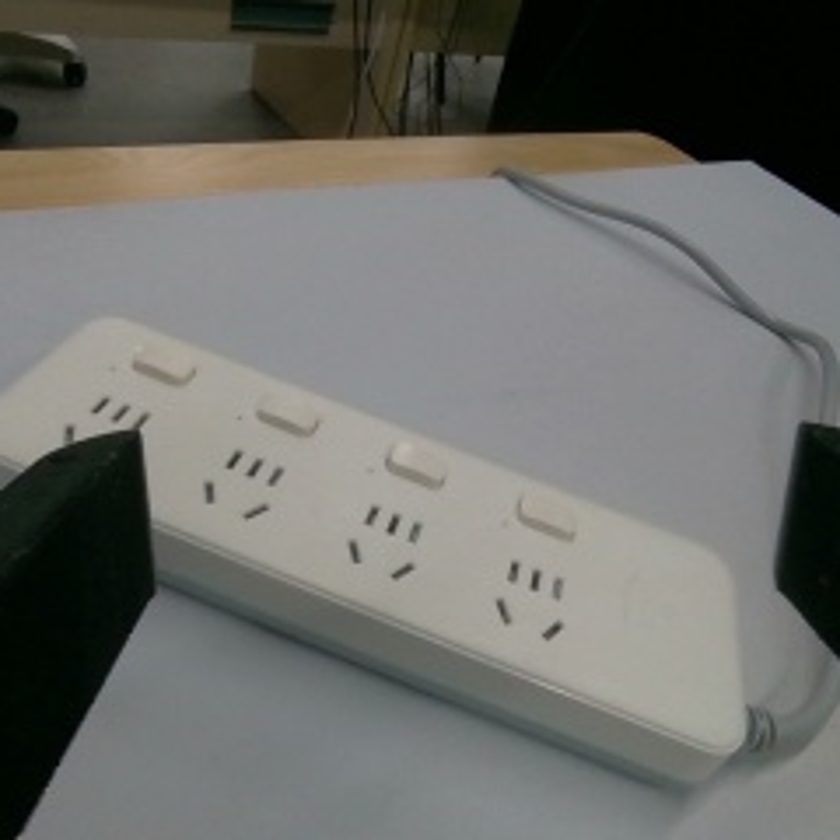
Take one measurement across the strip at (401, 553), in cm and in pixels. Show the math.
Physical size: about 21.6 cm
Opposite edges: (1, 396), (744, 689)
Size in pixels = sqrt((744 - 1)^2 + (689 - 396)^2) = 799 px
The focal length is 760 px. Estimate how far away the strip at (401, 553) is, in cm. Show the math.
Depth = focal length * physical size / size in pixels = 760 * 21.6 / 799 = 20.5 cm
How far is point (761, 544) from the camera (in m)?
0.285
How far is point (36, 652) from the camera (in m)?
0.072
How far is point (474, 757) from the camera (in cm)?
19.7
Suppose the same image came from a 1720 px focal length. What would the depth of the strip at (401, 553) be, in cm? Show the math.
Depth = focal length * physical size / size in pixels = 1720 * 21.6 / 799 = 46.5 cm
